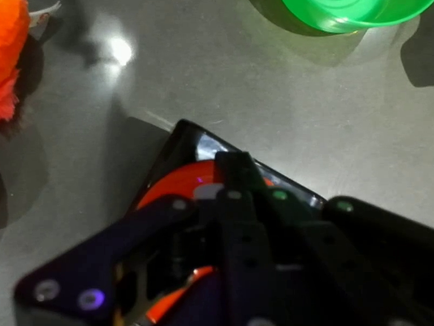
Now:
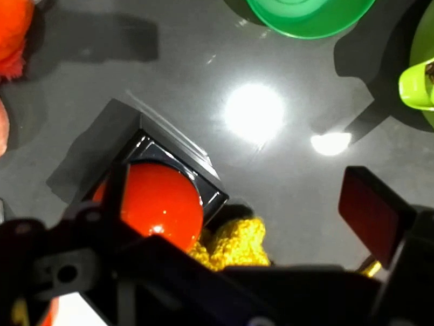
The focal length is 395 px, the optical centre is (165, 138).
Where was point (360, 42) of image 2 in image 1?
[429, 45]
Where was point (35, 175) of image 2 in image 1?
[32, 264]
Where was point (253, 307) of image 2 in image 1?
on the gripper
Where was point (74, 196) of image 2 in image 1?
hidden
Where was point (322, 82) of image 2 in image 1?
[397, 96]
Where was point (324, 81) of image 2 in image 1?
[399, 95]
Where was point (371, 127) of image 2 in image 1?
out of view
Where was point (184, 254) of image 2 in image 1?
on the gripper
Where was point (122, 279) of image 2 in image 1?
on the gripper
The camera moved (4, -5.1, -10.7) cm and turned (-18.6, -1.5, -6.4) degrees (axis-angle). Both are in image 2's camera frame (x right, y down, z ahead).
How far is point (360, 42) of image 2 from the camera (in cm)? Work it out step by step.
Match in image 1: (429, 45)
Lens distortion: small
Without the rotation = (429, 45) rotated by (18.6, 1.5, 6.4) degrees = (499, -73)
Disparity in x = 499 - 360 = 139 px
Pixels from centre = 499 - 165 = 334 px
Depth = (focal length · move right - pixels from centre · move ahead) / disparity = (395 · 4 - 334 · (-10.7)) / 139 = (1580 - (-3573.8)) / 139 = 5153.8 / 139 = 37.1 cm
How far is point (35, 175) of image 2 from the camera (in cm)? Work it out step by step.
Match in image 1: (32, 264)
Lens distortion: small
Without the rotation = (32, 264) rotated by (18.6, 1.5, 6.4) degrees = (43, 117)
Disparity in y = 117 - 175 = -58 px
Pixels from centre = 117 - 138 = -21 px
Depth = (focal length · move down - pixels from centre · move ahead) / disparity = (395 · (-5.1) - (-21) · (-10.7)) / (-58) = (-2014.5 - 224.7) / (-58) = -2239.2 / (-58) = 38.6 cm
